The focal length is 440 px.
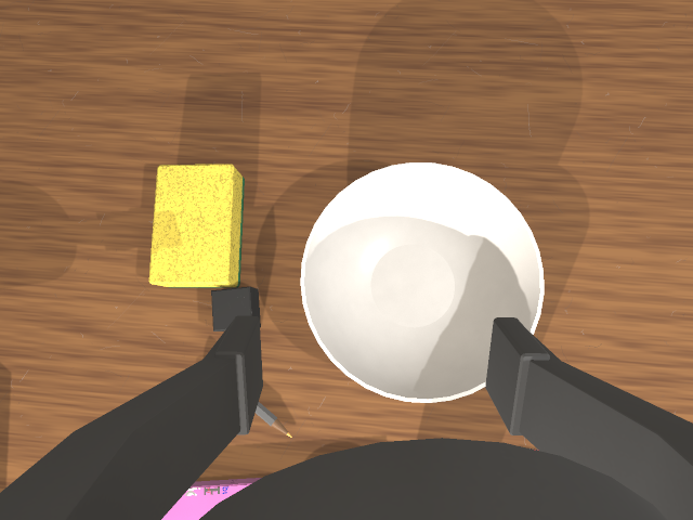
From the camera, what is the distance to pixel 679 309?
39.6 centimetres

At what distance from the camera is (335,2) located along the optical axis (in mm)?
461

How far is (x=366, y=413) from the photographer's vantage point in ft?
1.303

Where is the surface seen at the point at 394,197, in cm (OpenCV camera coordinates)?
(4.3, -5.6, 39.1)

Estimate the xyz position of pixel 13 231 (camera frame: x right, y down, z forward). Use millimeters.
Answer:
(-336, -29, 442)

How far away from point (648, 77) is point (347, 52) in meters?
0.298

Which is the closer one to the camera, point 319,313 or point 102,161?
point 319,313

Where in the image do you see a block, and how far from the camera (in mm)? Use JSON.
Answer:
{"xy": [233, 306], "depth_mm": 386}

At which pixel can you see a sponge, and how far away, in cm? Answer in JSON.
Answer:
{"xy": [197, 226], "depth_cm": 39.3}

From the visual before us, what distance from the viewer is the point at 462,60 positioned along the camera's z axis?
0.443 m

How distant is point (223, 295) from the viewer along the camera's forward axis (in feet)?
1.274

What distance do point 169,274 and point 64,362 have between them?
0.145m

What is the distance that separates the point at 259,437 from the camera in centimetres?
39.9

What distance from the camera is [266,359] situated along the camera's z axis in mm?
409

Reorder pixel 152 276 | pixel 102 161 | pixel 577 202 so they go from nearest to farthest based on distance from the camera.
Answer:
1. pixel 152 276
2. pixel 577 202
3. pixel 102 161

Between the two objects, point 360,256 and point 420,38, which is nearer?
point 360,256

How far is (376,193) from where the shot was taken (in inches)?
15.02

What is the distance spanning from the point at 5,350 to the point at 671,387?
619mm

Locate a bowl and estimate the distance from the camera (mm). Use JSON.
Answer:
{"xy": [418, 280], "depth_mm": 408}

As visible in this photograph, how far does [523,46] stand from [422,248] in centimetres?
23.3
